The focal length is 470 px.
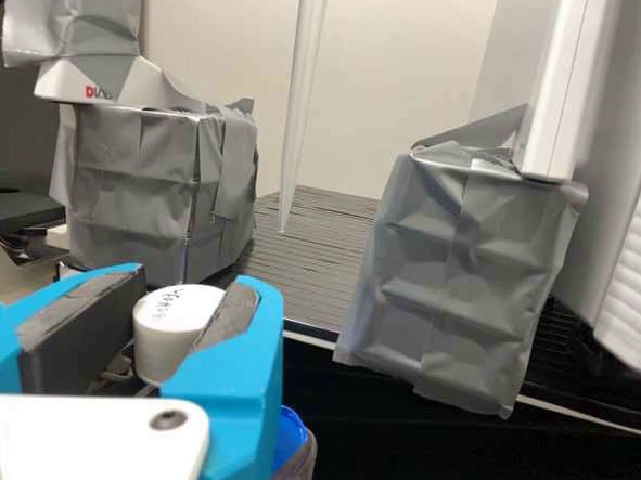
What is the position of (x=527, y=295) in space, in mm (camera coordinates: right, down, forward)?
(96, 26, 221)

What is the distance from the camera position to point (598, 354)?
0.762ft

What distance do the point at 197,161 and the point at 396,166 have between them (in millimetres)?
128

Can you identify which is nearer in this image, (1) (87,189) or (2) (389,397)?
(2) (389,397)

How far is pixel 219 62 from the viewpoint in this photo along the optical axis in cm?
80.5

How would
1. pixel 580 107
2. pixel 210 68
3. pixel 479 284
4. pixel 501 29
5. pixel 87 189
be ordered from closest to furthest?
1. pixel 580 107
2. pixel 479 284
3. pixel 87 189
4. pixel 501 29
5. pixel 210 68

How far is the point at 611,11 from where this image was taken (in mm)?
201

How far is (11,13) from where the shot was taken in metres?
0.275

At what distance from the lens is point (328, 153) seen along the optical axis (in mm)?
772

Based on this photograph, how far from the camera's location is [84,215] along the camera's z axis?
0.313m

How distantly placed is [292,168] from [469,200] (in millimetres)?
88

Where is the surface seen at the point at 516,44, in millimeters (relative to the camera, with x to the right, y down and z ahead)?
(160, -160, 395)

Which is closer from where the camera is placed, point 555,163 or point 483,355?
point 555,163

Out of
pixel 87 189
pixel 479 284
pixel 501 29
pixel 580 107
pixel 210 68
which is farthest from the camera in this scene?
pixel 210 68

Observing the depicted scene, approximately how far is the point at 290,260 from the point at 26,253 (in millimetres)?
203

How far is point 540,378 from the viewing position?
0.881ft

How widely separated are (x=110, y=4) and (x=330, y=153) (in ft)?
1.637

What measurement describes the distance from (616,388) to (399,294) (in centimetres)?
14.3

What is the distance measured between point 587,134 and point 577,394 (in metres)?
0.142

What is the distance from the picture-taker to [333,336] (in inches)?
11.32

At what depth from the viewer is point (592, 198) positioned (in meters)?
0.252

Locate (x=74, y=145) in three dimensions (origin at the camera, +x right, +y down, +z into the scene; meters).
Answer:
(-0.158, -0.060, 0.308)

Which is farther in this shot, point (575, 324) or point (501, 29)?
point (501, 29)
